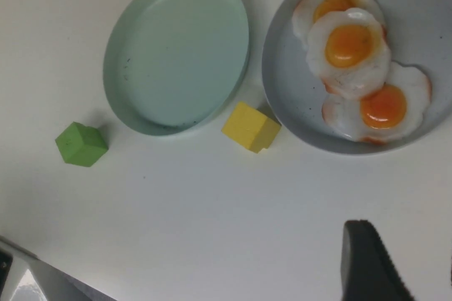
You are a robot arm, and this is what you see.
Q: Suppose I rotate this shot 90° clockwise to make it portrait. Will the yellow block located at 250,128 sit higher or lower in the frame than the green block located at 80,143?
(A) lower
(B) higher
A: A
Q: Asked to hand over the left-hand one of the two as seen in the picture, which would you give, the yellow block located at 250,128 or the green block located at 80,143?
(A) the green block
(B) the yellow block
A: A
